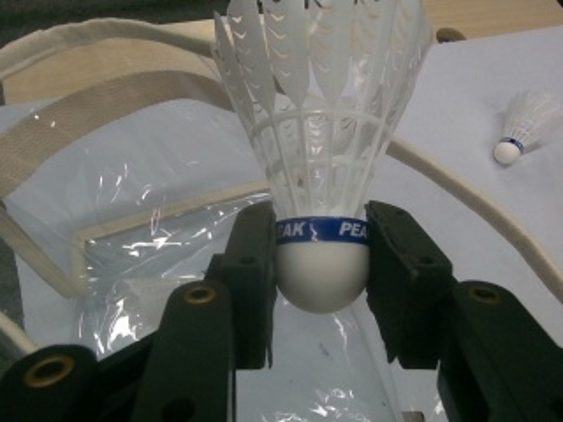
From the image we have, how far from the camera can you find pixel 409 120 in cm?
43.1

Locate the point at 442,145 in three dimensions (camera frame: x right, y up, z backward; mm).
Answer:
(180, 74, -426)

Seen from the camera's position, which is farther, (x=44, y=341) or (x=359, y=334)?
(x=359, y=334)

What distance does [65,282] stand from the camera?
9.68 inches

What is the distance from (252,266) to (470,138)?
0.438m

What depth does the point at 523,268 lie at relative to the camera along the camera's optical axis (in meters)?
0.384

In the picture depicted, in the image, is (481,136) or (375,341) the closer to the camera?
(375,341)

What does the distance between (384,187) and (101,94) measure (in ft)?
0.894

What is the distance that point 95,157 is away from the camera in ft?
1.123

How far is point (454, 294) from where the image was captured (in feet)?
0.231

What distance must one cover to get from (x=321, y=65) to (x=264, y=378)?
0.272m

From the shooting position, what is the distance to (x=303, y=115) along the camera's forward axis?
0.089 meters

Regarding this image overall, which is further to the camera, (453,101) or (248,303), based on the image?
(453,101)

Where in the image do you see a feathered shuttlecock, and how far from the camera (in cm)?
[315, 87], 8.8 cm

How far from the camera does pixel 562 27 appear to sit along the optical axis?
555 millimetres

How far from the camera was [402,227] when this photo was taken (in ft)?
0.297

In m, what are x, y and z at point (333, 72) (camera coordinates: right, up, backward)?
(0.012, 0.031, -0.086)
